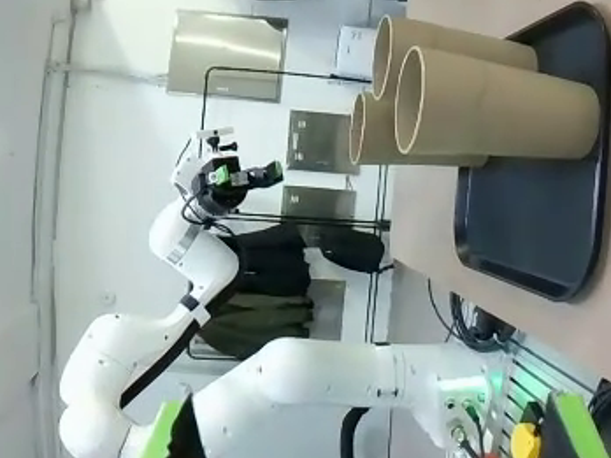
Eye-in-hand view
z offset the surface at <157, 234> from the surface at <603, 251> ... 69.4 cm.
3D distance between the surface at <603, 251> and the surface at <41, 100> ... 408.2 cm.
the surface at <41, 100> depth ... 392.4 cm.
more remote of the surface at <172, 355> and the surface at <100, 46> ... The surface at <100, 46>.
